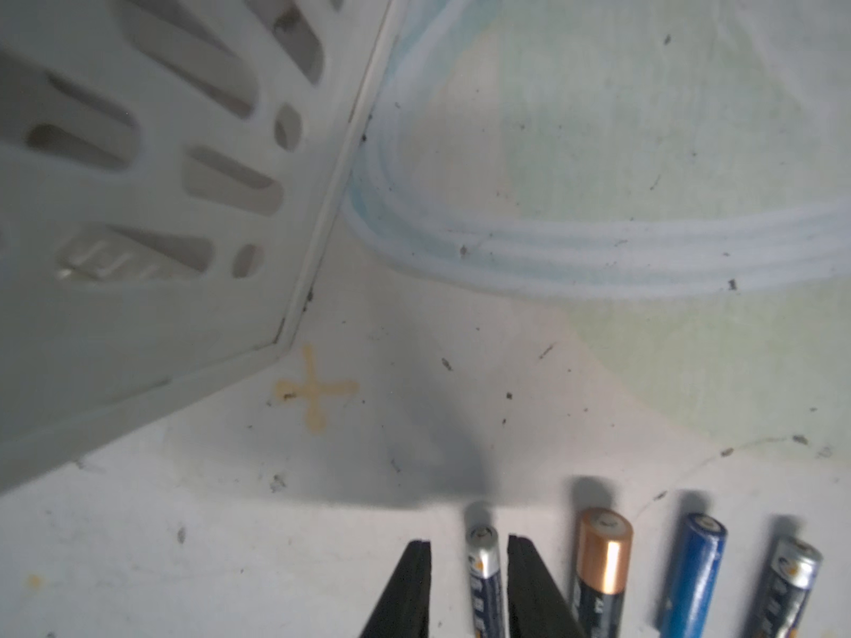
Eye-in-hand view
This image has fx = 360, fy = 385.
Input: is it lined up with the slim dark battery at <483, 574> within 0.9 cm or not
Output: nope
